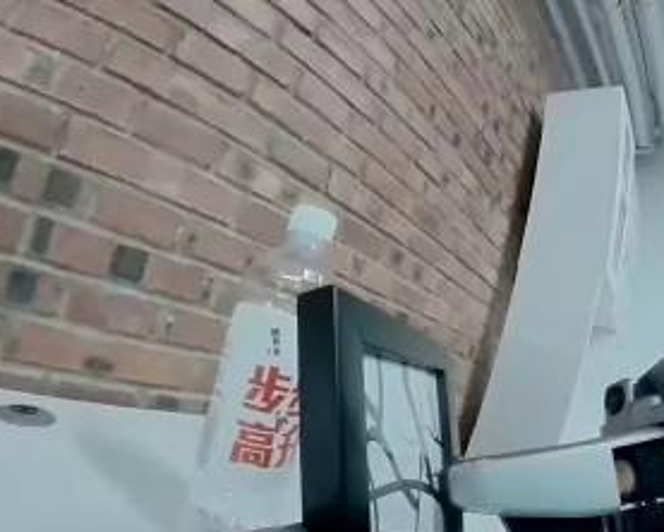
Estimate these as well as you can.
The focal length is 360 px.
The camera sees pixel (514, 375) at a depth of 36.0 in.
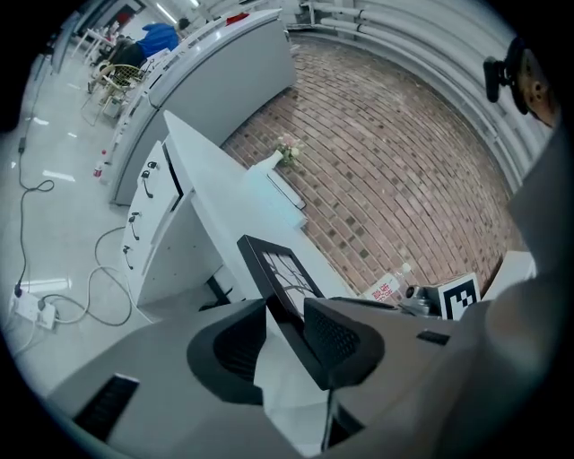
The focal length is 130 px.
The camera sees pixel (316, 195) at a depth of 28.9 in.
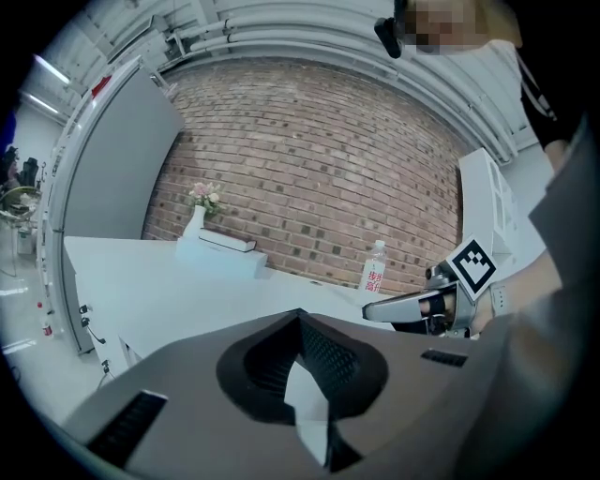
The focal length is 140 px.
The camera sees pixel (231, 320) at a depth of 8.2 in.
